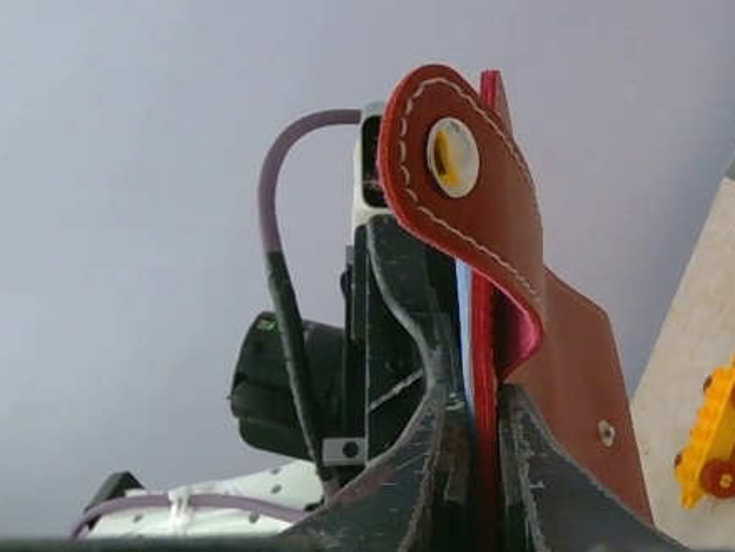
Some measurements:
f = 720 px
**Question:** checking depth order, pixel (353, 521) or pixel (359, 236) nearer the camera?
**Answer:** The nearer one is pixel (353, 521).

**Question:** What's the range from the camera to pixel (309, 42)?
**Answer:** Looks like 796 mm.

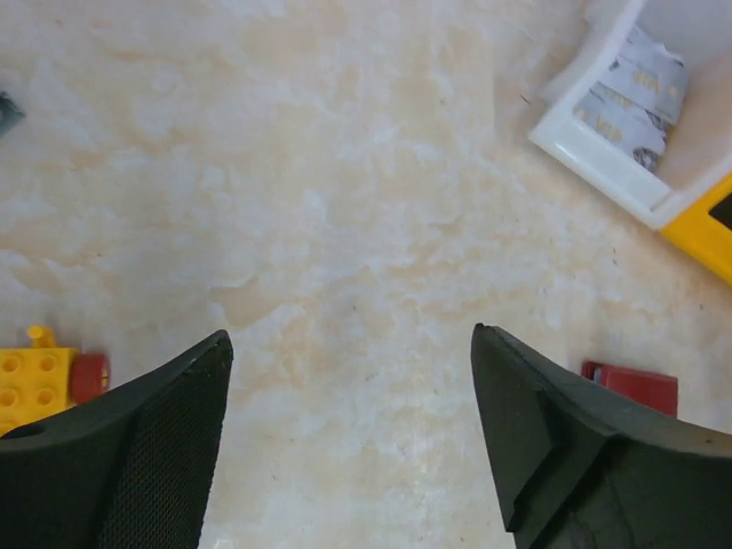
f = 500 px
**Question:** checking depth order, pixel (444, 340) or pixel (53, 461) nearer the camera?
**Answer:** The nearer one is pixel (53, 461).

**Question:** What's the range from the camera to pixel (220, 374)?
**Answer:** Looks like 137 mm.

